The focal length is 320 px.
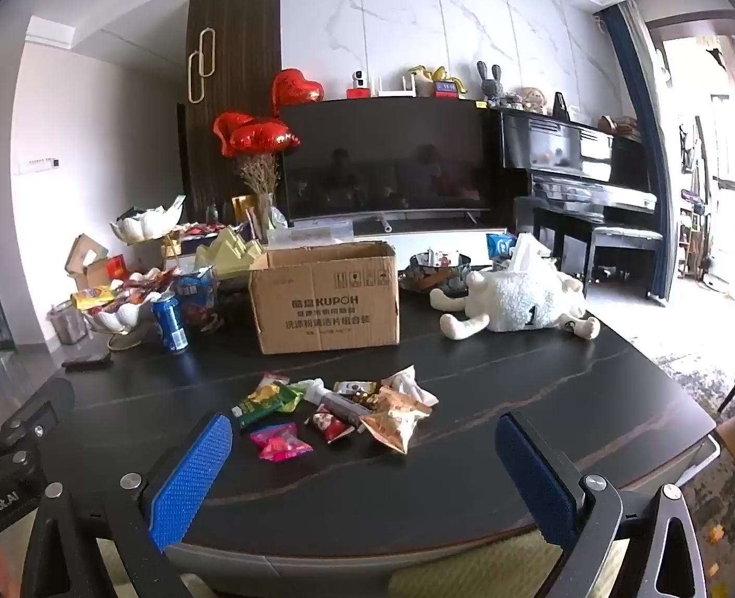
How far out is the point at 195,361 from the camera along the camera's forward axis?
515 millimetres

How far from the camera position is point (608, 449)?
26.9 centimetres

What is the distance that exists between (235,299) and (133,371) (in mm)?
260

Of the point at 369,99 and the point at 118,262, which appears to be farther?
the point at 118,262

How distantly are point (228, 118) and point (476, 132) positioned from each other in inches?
58.01

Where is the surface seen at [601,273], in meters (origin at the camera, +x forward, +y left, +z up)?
(2.025, -1.836, 0.227)

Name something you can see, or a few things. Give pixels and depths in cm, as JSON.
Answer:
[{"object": "large TV", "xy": [384, 161], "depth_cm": 175.6}, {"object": "black piano", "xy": [582, 167], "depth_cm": 166.0}, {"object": "blue can", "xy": [169, 323], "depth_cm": 51.7}, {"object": "green packet", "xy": [262, 401], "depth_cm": 39.0}, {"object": "open cardboard box", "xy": [325, 300], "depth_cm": 48.7}, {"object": "pink packet", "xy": [281, 440], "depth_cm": 30.8}]

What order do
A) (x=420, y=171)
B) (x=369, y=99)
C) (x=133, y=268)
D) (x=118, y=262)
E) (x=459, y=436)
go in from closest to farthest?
(x=459, y=436), (x=369, y=99), (x=420, y=171), (x=118, y=262), (x=133, y=268)

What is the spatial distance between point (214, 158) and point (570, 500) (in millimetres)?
2167

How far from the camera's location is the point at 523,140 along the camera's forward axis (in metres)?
1.598

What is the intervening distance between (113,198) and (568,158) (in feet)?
11.833

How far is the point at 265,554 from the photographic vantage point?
0.206 metres

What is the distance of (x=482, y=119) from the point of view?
165.6cm

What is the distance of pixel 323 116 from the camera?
5.311 ft

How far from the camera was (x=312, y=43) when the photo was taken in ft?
5.010

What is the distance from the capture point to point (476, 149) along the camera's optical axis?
1.741 metres

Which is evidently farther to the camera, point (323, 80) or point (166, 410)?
point (323, 80)

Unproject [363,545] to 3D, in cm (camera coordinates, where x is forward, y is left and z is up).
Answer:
(21.8, 0.2, -21.3)
